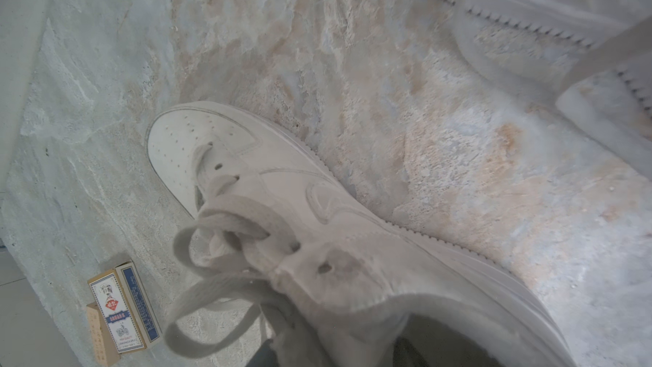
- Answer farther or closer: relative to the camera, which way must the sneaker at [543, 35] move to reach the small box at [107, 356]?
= farther
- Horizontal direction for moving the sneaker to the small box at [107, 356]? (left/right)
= left
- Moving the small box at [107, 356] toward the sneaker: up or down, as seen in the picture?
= up
